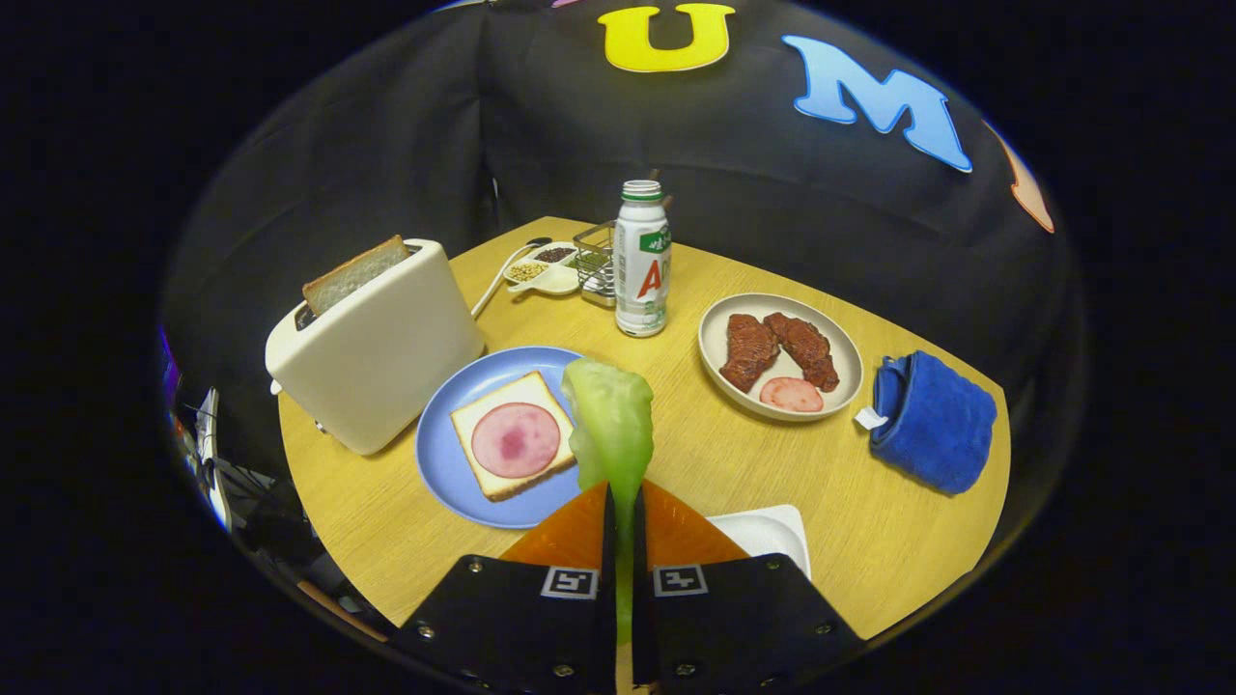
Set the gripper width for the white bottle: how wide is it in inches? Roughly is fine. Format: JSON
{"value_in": 2}
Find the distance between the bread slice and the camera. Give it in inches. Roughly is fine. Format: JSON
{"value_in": 9}
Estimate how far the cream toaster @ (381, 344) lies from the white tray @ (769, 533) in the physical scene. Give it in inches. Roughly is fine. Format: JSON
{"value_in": 15}
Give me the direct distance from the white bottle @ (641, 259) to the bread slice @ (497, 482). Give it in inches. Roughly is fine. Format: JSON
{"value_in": 11}
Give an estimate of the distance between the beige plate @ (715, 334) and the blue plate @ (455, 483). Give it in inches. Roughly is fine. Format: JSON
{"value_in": 13}
